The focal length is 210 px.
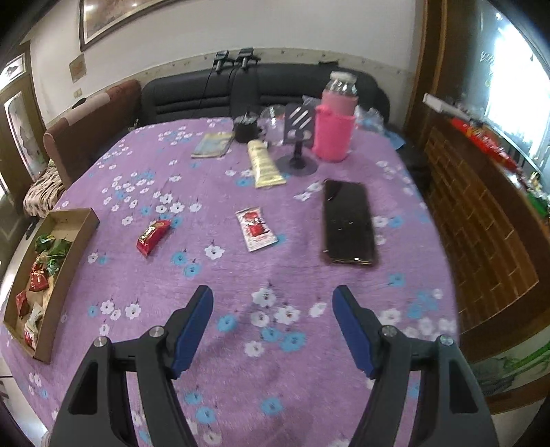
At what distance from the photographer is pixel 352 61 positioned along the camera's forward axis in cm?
105.5

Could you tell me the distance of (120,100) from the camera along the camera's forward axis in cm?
108.0

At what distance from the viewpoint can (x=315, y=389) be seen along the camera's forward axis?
161 millimetres

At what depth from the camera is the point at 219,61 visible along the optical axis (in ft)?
3.472

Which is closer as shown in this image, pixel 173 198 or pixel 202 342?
pixel 202 342

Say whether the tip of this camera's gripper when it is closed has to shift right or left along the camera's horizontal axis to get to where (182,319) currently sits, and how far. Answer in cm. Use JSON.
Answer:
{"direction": "left", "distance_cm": 4.1}

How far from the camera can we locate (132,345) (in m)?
0.065

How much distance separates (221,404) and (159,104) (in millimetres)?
1738

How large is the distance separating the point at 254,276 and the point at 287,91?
1.295 meters

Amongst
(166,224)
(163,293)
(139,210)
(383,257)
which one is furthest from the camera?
(139,210)

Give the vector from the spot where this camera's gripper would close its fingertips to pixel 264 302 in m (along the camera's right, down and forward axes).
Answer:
(-0.011, 0.041, 0.099)

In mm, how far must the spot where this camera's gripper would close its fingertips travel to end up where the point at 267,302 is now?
108

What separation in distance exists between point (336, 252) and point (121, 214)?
1.227 ft

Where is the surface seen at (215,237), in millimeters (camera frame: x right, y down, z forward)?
(-81, 6, 289)

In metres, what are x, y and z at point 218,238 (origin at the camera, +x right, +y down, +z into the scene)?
(-0.076, 0.008, 0.287)

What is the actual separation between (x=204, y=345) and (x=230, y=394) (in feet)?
0.199

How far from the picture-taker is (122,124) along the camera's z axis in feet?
3.879

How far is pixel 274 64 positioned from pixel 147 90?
973 mm

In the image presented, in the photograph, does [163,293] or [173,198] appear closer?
[163,293]

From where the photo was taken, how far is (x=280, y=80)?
108.5cm

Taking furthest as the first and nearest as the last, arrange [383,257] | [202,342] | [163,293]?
[383,257], [163,293], [202,342]

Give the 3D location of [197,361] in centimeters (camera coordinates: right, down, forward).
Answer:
(-8.0, 13.5, 18.2)

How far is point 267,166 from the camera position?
36.9 cm

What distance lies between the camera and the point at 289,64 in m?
1.085

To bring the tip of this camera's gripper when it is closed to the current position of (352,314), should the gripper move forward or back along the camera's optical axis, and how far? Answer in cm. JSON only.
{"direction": "back", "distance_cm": 4.1}

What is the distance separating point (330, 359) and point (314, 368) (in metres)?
0.019

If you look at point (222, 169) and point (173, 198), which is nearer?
point (173, 198)
